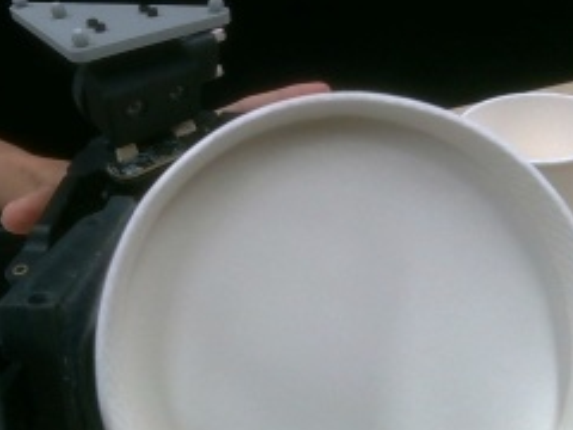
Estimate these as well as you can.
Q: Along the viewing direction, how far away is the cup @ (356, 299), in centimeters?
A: The camera is 7.7 cm from the cup @ (356, 299).
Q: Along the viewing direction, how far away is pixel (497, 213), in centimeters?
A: The camera is 7.8 cm from pixel (497, 213).
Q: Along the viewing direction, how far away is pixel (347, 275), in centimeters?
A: The camera is 7.7 cm from pixel (347, 275).
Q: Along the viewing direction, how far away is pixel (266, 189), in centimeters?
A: The camera is 7.5 cm from pixel (266, 189).
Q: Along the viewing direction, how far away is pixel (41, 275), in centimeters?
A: The camera is 7.1 cm from pixel (41, 275).
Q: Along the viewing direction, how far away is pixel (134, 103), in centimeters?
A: The camera is 20.5 cm from pixel (134, 103).
